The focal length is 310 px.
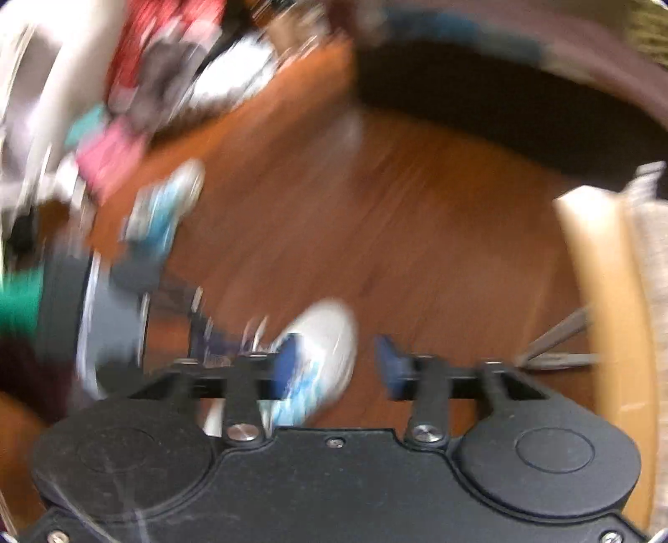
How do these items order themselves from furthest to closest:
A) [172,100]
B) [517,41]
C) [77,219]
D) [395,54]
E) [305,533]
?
1. [172,100]
2. [77,219]
3. [395,54]
4. [517,41]
5. [305,533]

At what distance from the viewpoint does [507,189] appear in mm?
539

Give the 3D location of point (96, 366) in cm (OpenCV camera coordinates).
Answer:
(-18.2, 7.3, 17.6)

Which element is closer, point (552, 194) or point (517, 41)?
point (517, 41)

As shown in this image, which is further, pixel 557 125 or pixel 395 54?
pixel 395 54

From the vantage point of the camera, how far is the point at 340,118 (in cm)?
75.2

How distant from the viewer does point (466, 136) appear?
25.24 inches

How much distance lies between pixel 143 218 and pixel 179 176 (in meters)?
0.157

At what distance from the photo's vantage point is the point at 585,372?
1.107 feet

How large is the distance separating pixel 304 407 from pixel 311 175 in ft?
1.548

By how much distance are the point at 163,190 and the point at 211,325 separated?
47.8 centimetres

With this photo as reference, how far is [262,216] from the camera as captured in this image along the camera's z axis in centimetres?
60.0

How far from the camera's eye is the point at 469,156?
0.603m

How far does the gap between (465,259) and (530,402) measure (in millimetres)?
451

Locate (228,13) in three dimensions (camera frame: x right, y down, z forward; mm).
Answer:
(-417, -993, 840)

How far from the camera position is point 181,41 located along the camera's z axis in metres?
0.704

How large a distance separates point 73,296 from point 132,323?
56mm

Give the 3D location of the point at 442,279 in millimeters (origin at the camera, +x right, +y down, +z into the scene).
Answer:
(166, 15, 466)

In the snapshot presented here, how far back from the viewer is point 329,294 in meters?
0.485

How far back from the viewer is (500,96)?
50.7cm

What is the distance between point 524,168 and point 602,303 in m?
0.595

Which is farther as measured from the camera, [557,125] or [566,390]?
[557,125]

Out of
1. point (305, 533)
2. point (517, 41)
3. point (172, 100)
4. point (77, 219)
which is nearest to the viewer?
point (305, 533)
